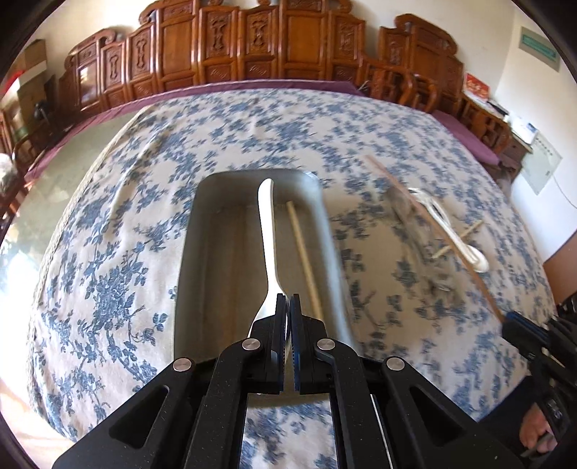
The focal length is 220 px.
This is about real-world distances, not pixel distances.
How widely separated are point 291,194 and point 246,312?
0.457ft

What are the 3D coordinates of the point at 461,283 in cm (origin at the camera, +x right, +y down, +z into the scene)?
(22.3, 4.9, 21.8)

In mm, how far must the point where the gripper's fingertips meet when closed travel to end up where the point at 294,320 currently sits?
32

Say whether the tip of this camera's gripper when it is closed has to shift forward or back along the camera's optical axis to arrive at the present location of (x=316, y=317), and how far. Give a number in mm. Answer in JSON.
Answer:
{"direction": "forward", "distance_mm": 63}

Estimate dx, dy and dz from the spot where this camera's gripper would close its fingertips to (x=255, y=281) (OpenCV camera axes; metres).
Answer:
(-0.031, -0.001, 0.078)

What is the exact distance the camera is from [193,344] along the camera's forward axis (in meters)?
0.15

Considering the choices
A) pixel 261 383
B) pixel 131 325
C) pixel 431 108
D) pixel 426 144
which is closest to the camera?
pixel 261 383

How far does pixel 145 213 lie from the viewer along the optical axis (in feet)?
0.82

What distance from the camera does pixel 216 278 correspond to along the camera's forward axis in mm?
206

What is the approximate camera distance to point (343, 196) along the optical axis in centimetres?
28.4

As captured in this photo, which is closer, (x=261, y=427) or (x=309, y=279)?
(x=261, y=427)

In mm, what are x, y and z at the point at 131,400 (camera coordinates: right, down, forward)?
(-49, 48, 43)

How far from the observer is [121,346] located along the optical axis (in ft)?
0.51

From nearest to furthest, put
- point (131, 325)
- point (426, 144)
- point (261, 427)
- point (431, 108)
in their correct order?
point (261, 427) < point (131, 325) < point (426, 144) < point (431, 108)

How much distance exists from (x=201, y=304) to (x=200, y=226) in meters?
0.07

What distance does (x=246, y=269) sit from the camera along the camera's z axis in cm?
21.5

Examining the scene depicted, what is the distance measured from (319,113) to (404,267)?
15.54 inches

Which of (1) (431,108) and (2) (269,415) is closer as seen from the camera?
(2) (269,415)

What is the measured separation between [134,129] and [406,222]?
59.4 cm

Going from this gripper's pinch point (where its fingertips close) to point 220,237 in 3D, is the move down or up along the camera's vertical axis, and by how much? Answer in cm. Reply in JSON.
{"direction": "up", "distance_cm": 4.3}

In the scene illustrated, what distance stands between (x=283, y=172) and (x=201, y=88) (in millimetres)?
1077

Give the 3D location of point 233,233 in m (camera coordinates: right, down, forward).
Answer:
(-0.059, -0.013, 0.236)

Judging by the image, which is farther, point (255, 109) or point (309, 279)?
point (255, 109)

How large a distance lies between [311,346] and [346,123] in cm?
46.9

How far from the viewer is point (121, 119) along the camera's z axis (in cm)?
45.4

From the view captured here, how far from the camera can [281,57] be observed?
881mm

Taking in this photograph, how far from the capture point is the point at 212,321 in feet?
0.60
